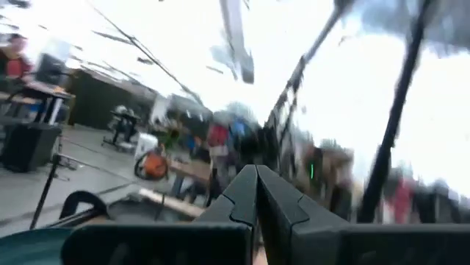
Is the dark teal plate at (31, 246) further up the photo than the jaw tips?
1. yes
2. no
2
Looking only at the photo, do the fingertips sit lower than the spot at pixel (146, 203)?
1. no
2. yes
1
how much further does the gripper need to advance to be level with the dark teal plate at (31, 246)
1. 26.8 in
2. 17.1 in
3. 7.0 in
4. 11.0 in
3
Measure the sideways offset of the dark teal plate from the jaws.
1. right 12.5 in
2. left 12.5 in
2
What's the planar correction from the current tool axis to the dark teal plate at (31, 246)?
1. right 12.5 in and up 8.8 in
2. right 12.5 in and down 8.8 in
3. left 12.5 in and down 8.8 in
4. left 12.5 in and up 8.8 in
3
